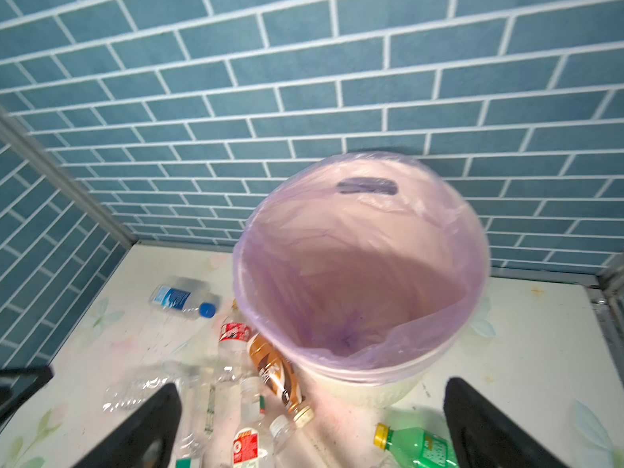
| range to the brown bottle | 18 inches. |
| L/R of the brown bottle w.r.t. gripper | Left. |
